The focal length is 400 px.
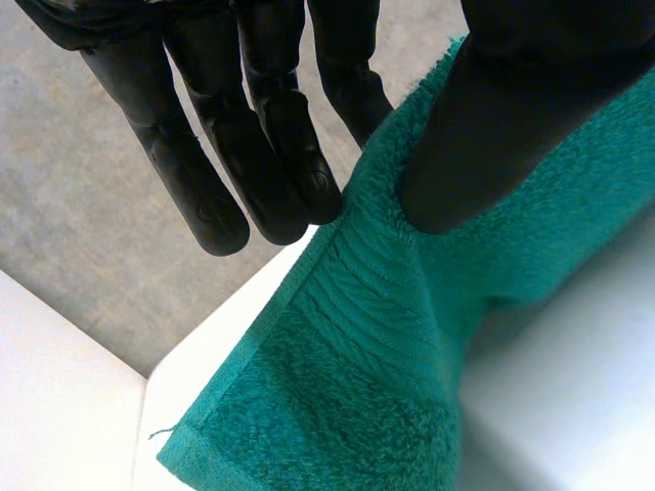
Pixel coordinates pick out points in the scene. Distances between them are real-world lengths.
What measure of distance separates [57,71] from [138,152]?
161mm

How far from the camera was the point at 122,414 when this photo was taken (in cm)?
61.2

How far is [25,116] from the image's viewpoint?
61.6cm

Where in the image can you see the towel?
(389, 339)

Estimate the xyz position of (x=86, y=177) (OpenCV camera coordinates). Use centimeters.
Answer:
(-40.2, -11.9, 66.2)

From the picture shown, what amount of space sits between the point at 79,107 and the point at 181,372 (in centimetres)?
46.0

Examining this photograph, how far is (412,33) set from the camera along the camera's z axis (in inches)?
31.13

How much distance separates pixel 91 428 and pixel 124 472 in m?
0.074

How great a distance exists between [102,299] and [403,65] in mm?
724

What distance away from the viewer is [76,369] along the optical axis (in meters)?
0.603

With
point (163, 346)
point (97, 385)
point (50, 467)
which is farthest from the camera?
point (163, 346)

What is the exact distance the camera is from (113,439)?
553 millimetres

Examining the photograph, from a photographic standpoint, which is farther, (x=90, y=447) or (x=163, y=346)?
(x=163, y=346)

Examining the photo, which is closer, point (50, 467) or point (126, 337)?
point (50, 467)

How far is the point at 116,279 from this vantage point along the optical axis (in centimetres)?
71.5

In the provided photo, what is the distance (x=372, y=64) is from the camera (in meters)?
0.779

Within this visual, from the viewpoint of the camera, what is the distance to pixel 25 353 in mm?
540

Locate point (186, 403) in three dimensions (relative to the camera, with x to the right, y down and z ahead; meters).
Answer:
(-0.205, 0.224, 0.579)
